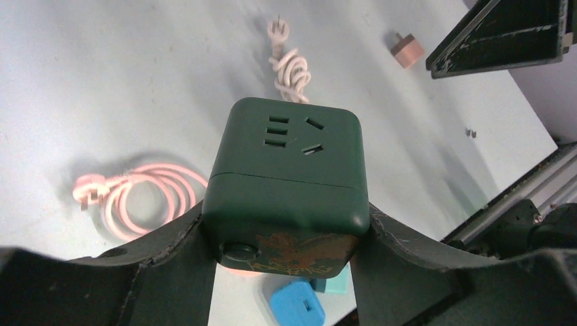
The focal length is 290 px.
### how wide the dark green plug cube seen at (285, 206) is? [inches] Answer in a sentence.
For the dark green plug cube seen at (285, 206), the width is 2.2 inches.

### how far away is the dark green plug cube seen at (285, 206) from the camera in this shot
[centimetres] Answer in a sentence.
Along the camera's viewing axis, the dark green plug cube seen at (285, 206) is 9.5 centimetres out.

